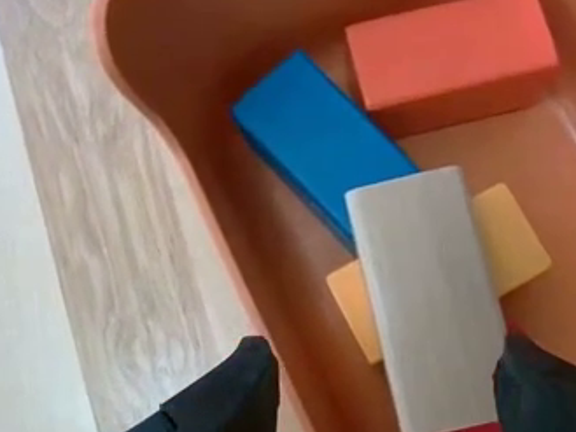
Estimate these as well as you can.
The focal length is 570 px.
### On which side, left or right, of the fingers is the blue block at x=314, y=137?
Compared with the jaws, the blue block at x=314, y=137 is off to the left.

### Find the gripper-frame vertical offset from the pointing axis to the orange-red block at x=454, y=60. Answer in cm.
The gripper's vertical error to the orange-red block at x=454, y=60, expressed in its own frame, is 6 cm up.

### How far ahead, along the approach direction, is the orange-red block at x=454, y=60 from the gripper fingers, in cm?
The forward distance from the fingertips along the gripper's axis to the orange-red block at x=454, y=60 is 9 cm.

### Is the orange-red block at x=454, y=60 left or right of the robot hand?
To center on the orange-red block at x=454, y=60, the arm must translate right.

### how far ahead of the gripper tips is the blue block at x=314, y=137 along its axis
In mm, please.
Looking down the gripper's axis, the fingertips are behind the blue block at x=314, y=137 by 76 mm.

